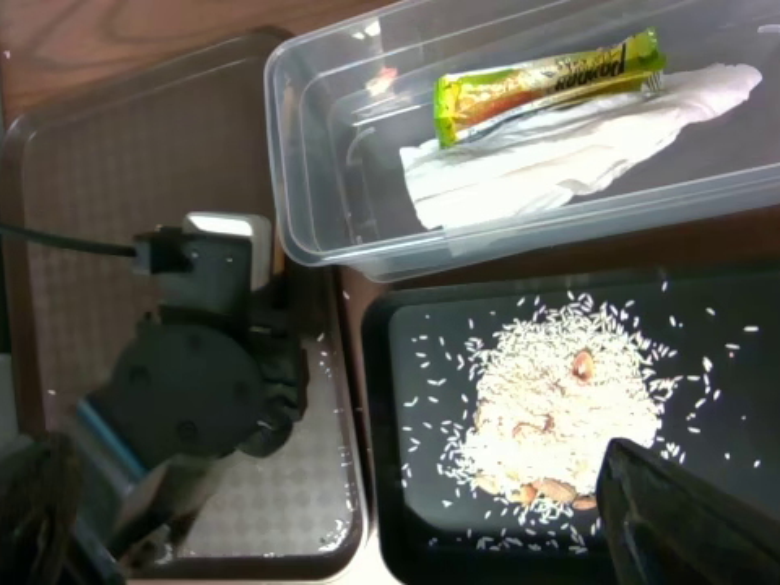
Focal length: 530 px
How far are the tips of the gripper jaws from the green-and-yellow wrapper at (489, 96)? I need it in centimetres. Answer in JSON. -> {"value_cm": 29.6}
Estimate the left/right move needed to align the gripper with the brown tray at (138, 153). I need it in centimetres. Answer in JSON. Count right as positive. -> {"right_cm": -16.4}
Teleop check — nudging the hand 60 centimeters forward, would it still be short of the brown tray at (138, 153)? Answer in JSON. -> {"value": false}
